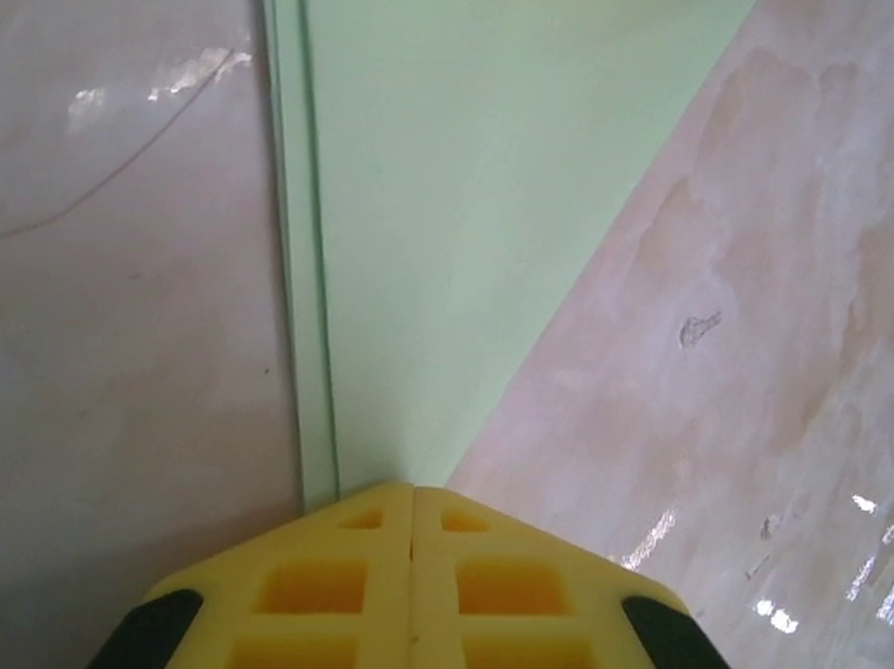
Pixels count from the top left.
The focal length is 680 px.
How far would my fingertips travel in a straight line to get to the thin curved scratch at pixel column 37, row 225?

6.1 centimeters.

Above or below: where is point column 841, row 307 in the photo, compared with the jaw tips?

Above.

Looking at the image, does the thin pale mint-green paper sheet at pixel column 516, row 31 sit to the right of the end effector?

Yes.

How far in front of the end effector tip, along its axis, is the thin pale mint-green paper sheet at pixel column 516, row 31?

2.9 centimeters.

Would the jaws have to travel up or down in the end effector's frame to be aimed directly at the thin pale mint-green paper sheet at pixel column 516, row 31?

Up.

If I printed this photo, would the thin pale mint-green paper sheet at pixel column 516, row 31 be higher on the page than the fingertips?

Yes.

